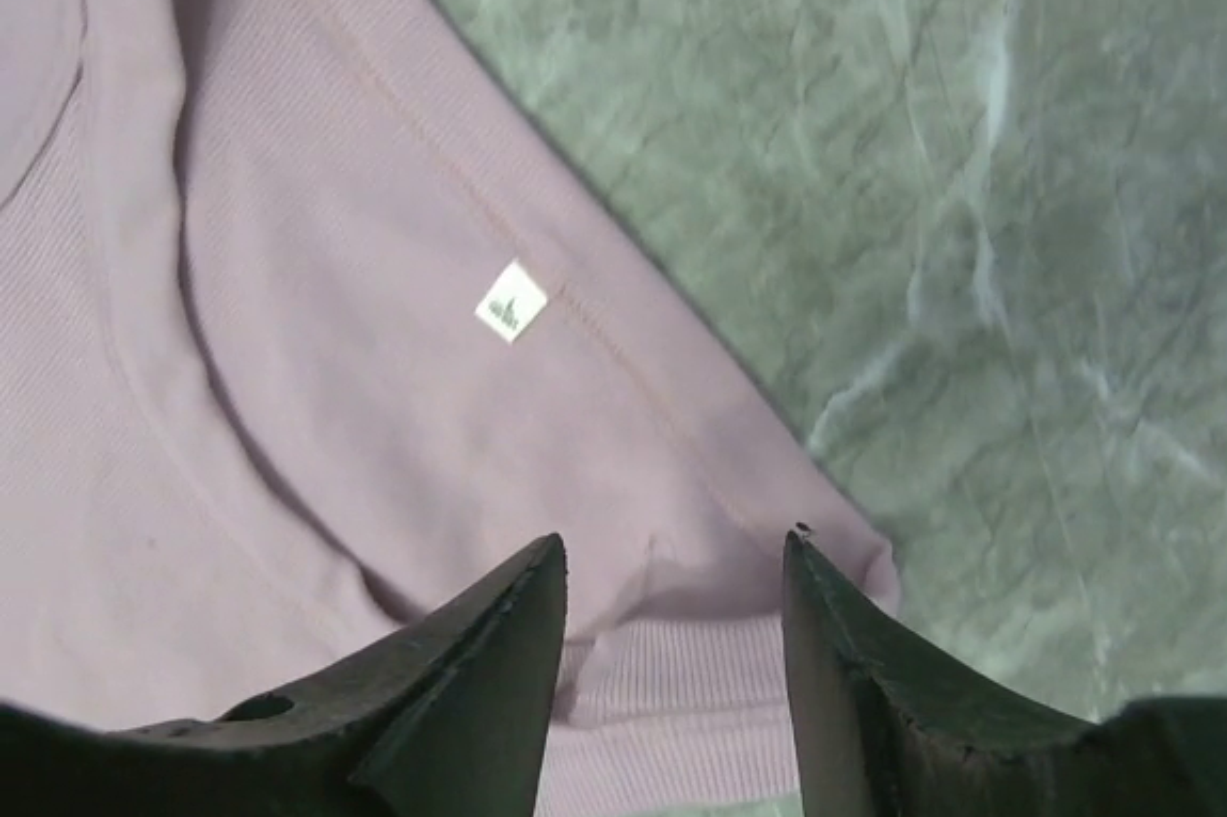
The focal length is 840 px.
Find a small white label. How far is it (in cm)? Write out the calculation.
Location: (508, 303)
Edges: (492, 327), (533, 277)
Size in pixels = sqrt((533 - 492)**2 + (327 - 277)**2) = 65 px
Physical size ~ 1.5 cm
Distance = focal length * physical size / size in pixels = 840 * 1.5 / 65 = 19.4 cm
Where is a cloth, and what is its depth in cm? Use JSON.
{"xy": [278, 376], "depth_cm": 21.0}
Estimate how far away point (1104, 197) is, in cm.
18.0
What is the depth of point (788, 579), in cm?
13.7
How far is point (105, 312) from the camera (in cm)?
21.1
